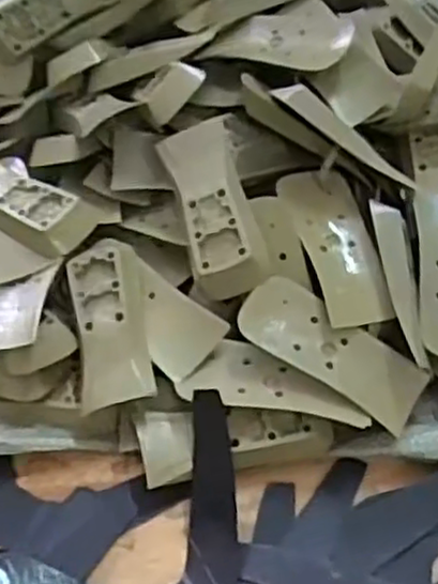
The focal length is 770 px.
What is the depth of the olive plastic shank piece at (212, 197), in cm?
45.2
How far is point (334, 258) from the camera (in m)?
0.440
